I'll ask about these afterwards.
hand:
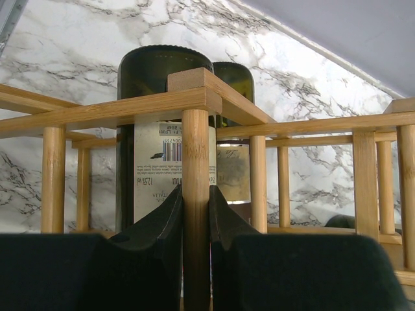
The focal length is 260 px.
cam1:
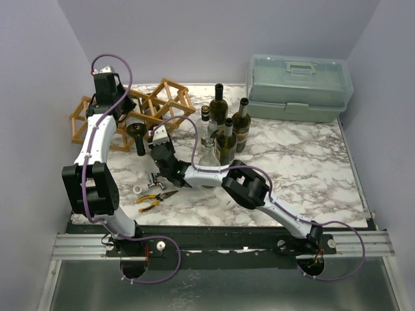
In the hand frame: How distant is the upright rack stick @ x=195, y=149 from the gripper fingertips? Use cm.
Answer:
3.5
